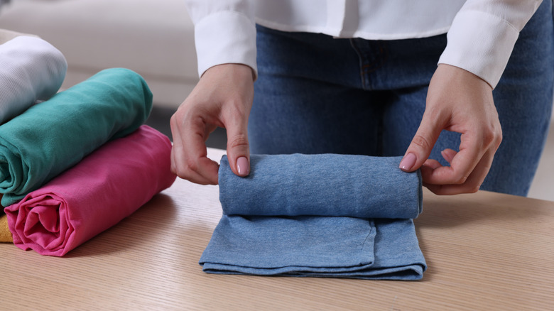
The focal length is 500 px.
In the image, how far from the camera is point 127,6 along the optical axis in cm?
199

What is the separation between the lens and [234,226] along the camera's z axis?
1.90 ft

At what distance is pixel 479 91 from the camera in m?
0.58

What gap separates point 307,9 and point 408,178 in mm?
330

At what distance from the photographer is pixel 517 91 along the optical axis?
2.46ft

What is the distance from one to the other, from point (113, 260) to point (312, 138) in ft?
1.54

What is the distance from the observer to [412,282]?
0.48 m

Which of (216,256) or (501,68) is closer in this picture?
(216,256)

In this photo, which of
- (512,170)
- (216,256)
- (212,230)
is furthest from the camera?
(512,170)

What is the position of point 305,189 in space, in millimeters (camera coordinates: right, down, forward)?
(31, 38, 555)

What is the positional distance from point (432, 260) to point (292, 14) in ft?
1.42

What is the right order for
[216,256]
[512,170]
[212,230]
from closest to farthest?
1. [216,256]
2. [212,230]
3. [512,170]

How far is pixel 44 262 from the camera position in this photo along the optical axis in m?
0.53

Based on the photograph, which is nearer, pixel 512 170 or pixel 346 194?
pixel 346 194

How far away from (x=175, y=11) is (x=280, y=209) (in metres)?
1.56

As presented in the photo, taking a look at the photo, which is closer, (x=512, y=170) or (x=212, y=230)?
(x=212, y=230)

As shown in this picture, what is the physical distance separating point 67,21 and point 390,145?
1.56m

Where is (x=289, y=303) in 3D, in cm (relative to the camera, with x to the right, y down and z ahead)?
(1, 14, 45)

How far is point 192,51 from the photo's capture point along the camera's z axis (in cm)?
187

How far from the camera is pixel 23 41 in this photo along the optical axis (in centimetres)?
64

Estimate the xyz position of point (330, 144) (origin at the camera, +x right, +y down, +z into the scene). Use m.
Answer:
(0.10, -0.02, 0.92)

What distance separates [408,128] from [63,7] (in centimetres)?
171

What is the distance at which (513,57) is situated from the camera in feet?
2.41
